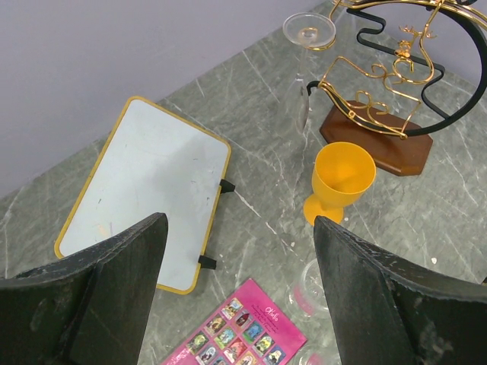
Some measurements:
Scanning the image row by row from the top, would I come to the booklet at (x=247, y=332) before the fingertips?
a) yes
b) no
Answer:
b) no
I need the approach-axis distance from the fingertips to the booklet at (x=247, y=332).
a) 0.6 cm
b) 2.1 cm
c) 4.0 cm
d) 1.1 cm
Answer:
c) 4.0 cm
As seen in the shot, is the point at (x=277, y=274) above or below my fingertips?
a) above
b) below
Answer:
b) below
